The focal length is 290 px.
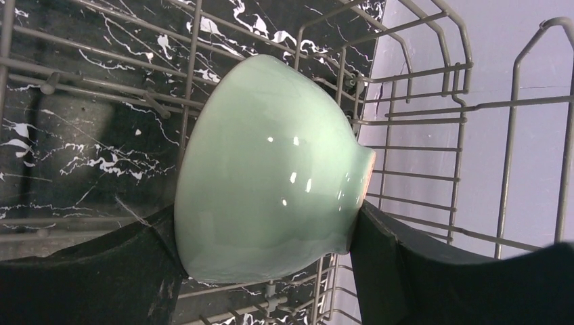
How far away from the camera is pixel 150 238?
9.3 cm

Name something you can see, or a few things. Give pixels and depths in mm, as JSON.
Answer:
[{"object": "glossy mint bowl", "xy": [271, 169], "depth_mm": 103}]

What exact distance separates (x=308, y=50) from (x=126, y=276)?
0.342 meters

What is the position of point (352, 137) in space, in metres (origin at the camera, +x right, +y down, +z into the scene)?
(0.028, -0.012, 0.127)

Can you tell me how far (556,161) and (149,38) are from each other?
0.399m

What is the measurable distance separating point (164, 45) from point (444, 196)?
343 millimetres

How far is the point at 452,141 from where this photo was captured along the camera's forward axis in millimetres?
362

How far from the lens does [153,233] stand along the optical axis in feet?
0.310

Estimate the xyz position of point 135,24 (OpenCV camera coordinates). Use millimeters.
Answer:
(-126, -117, 241)

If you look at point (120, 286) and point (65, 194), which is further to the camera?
point (65, 194)

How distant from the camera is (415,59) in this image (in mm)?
425

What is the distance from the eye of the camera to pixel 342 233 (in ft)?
0.404

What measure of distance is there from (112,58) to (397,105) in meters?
0.349

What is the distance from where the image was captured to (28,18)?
0.200 m

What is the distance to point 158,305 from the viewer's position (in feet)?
0.316

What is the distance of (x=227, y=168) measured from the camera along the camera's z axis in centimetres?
10.0

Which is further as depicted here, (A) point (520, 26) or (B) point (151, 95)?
(A) point (520, 26)
